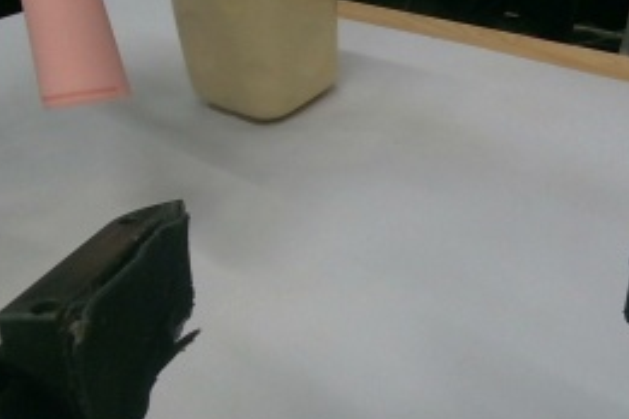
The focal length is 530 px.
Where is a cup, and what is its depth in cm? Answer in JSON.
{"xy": [259, 13], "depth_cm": 29.0}
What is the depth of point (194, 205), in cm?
27.5
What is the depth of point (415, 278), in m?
0.23
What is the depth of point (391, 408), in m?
0.18
